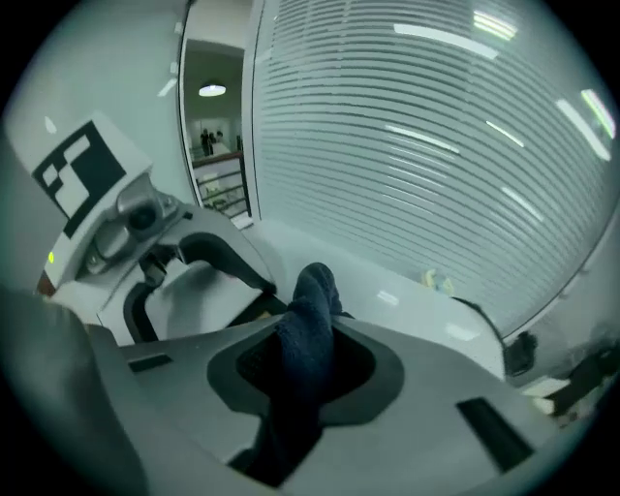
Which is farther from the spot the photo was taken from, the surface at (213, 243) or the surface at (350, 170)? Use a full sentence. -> Of the surface at (213, 243) and the surface at (350, 170), the camera is farther from the surface at (350, 170).
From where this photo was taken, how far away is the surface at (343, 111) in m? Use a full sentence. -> The picture puts the surface at (343, 111) at a depth of 0.256m.
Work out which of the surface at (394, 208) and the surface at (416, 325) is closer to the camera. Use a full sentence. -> Of the surface at (394, 208) and the surface at (416, 325), the camera is closer to the surface at (416, 325).
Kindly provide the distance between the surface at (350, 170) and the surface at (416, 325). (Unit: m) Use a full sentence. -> From the surface at (350, 170) to the surface at (416, 325) it is 0.329m.
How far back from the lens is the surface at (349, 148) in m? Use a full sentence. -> The picture puts the surface at (349, 148) at a depth of 0.295m.
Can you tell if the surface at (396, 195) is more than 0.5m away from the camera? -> no
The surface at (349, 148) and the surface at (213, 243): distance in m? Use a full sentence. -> Between the surface at (349, 148) and the surface at (213, 243), the distance is 0.335m.
